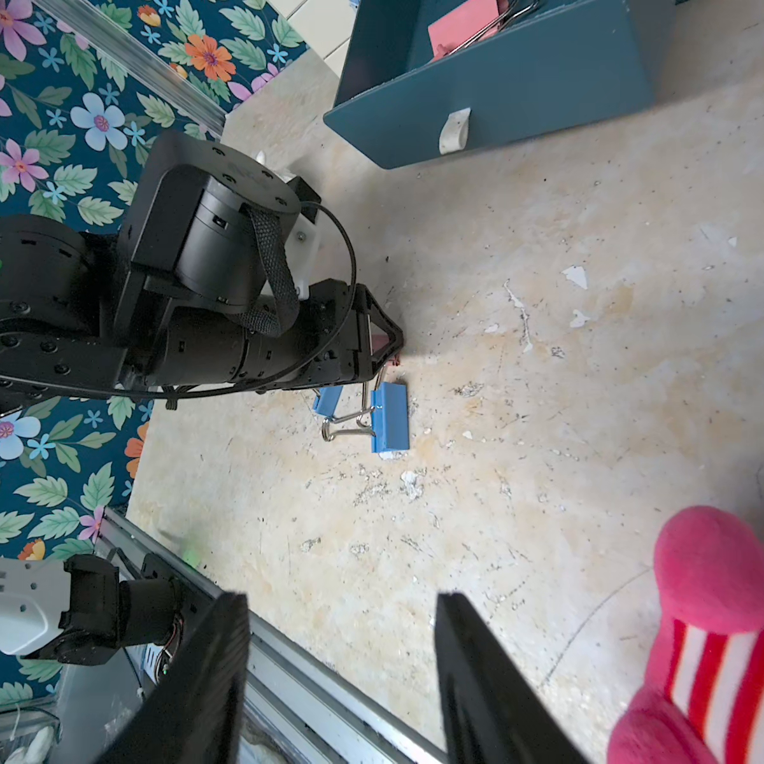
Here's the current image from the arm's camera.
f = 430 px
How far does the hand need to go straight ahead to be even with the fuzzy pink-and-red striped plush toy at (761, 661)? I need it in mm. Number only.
27

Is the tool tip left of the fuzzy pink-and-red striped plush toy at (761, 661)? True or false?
True

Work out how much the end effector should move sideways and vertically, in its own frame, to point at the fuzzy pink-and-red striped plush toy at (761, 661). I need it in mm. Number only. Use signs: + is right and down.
145, 60

